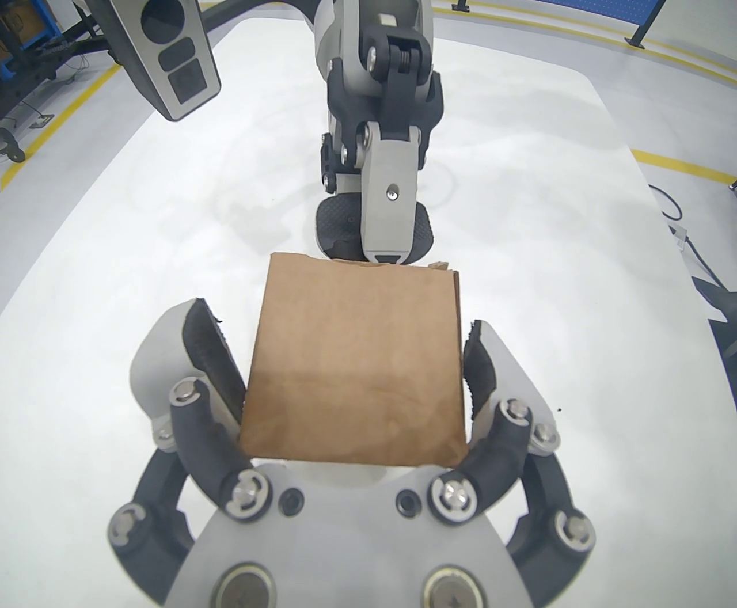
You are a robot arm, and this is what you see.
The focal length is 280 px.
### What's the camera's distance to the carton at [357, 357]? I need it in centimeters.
10.4 centimeters.

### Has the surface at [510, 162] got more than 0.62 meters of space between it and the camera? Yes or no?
No.

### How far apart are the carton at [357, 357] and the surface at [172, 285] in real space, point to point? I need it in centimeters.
18.0 centimeters.

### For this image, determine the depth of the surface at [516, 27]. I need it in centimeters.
194.3 centimeters.

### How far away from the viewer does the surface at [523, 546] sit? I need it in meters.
0.061 meters.

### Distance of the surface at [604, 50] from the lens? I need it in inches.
73.5 inches.

